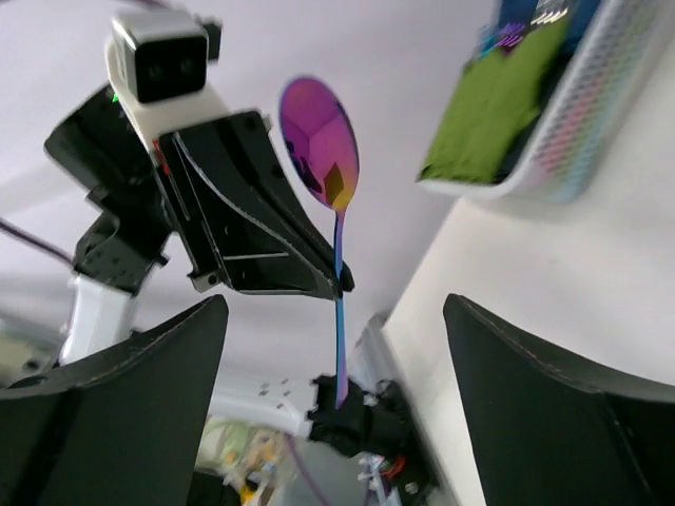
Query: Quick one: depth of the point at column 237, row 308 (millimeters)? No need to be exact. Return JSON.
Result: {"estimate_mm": 819}
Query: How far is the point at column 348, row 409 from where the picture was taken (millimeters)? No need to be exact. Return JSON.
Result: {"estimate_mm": 523}
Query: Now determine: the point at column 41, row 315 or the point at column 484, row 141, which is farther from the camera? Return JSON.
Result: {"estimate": "point at column 41, row 315"}
